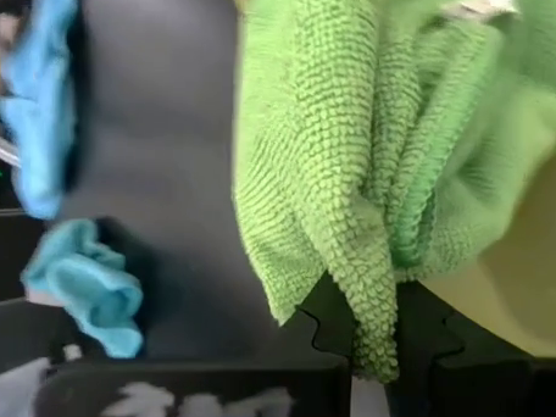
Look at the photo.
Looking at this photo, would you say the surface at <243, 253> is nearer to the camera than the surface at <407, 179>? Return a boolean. false
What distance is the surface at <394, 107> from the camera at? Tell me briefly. The surface at <394, 107> sits about 97 mm away.
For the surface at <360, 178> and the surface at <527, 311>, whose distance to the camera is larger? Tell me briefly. the surface at <527, 311>
